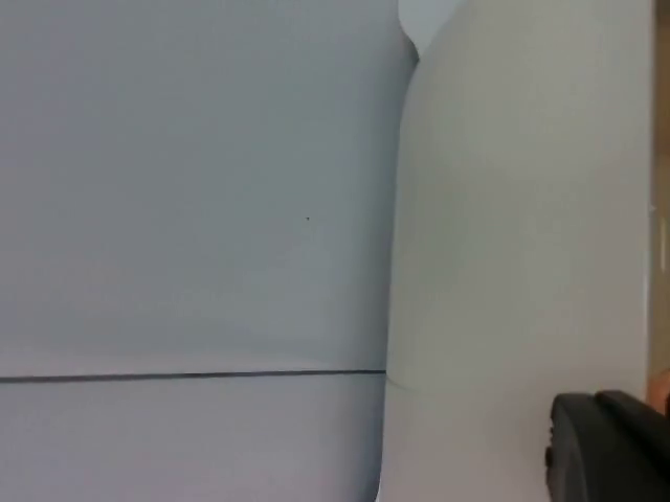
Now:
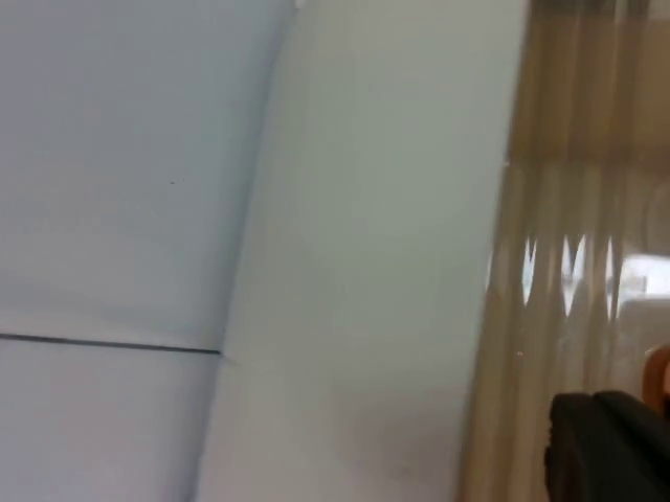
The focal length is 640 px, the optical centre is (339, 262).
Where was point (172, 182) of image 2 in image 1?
[309, 217]
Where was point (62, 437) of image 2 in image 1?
[238, 461]
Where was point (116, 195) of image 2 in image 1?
[263, 236]
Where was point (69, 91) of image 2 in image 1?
[215, 150]
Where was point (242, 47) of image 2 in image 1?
[360, 79]
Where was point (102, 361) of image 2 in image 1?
[265, 389]
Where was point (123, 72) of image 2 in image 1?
[258, 125]
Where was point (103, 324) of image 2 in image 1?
[262, 355]
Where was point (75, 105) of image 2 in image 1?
[221, 162]
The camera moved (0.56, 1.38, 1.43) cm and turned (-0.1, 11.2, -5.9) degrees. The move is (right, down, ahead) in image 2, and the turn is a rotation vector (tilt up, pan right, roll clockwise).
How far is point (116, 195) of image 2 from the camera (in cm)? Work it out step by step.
Match in image 1: (263, 236)
Lens distortion: small
Without the rotation = (263, 236) rotated by (0.1, -11.2, 5.9) degrees = (135, 219)
Shift in y = 219 - 195 = 24 px
Pixels from centre = 219 - 262 = -43 px
Depth = (focal length * move down - pixels from centre * move ahead) / shift = (640 * 1.38 - (-43) * 1.43) / 24 = (883.2 - (-61.49)) / 24 = 944.69 / 24 = 39.4 cm
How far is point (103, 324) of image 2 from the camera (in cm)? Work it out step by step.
Match in image 1: (262, 355)
Lens distortion: small
Without the rotation = (262, 355) rotated by (0.1, -11.2, 5.9) degrees = (121, 343)
Shift in y = 343 - 324 = 19 px
Pixels from centre = 343 - 262 = 81 px
Depth = (focal length * move down - pixels from centre * move ahead) / shift = (640 * 1.38 - 81 * 1.43) / 19 = (883.2 - 115.83) / 19 = 767.37 / 19 = 40.4 cm
